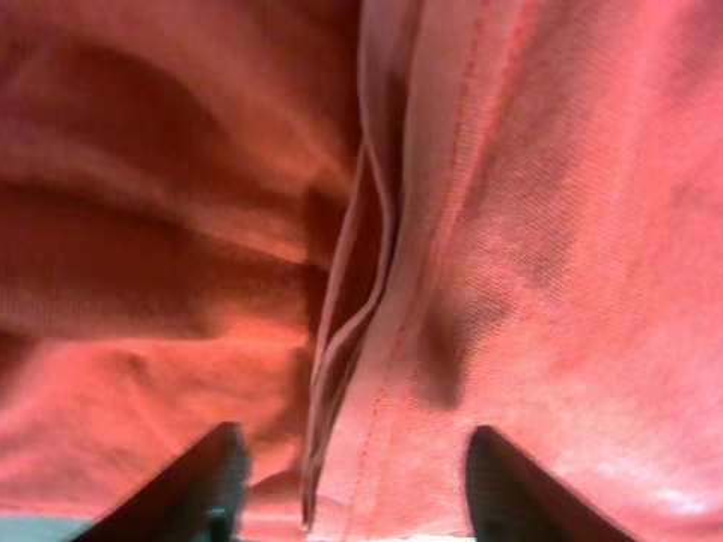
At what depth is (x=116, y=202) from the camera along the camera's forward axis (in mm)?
90

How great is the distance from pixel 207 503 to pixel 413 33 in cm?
7.9

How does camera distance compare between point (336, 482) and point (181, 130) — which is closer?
point (181, 130)

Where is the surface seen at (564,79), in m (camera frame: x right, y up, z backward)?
(0.034, 0.032, -0.083)

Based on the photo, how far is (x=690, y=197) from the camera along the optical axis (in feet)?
0.316

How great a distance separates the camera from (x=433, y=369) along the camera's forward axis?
104 millimetres

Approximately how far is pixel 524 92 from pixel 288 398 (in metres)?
0.082

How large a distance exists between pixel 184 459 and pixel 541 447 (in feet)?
0.274

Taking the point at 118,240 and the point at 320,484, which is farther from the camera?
the point at 320,484

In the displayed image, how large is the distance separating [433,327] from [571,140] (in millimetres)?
44

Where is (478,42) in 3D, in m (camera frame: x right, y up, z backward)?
(0.018, 0.036, -0.077)

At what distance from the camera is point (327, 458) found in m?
0.112

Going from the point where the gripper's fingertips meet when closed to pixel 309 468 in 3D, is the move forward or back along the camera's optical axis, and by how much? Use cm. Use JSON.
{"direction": "forward", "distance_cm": 2.0}

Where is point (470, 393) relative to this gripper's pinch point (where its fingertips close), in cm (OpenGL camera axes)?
(2.6, 0.8, -1.2)

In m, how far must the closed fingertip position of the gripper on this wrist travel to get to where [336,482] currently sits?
0.026

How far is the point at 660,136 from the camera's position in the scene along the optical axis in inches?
3.57

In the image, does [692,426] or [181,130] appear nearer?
[181,130]

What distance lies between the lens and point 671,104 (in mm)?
88

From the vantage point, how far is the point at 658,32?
81 millimetres

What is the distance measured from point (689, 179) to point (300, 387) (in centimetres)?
9.2

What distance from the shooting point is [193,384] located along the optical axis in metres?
0.114

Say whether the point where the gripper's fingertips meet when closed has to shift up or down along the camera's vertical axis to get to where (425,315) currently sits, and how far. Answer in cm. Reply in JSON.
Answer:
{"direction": "up", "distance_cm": 2.5}

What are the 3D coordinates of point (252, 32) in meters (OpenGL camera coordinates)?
(-0.018, 0.040, -0.081)

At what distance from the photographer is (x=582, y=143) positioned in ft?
0.285
